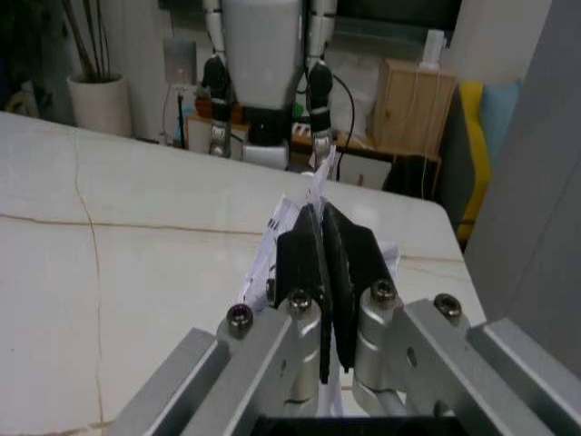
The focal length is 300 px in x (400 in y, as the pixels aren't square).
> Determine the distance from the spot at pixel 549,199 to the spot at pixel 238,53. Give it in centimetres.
104
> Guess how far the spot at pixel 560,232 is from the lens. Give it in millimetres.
893
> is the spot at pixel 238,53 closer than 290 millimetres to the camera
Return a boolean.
False
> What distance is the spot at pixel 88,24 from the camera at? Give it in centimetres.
211
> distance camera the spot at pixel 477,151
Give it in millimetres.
1552
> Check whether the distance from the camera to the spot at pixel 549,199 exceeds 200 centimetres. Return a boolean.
False
